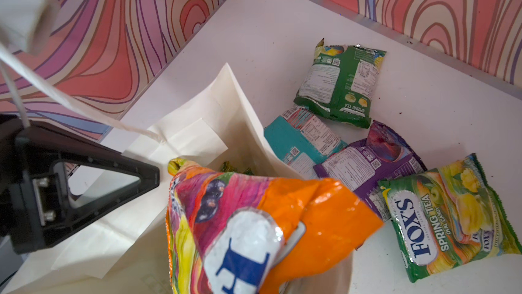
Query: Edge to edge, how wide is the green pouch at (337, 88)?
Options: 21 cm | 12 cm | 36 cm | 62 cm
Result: 12 cm
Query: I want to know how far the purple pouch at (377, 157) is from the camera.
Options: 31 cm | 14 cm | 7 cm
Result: 31 cm
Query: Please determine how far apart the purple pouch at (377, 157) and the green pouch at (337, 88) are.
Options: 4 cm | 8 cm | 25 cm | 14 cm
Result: 14 cm
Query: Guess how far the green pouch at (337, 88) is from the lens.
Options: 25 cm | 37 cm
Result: 37 cm
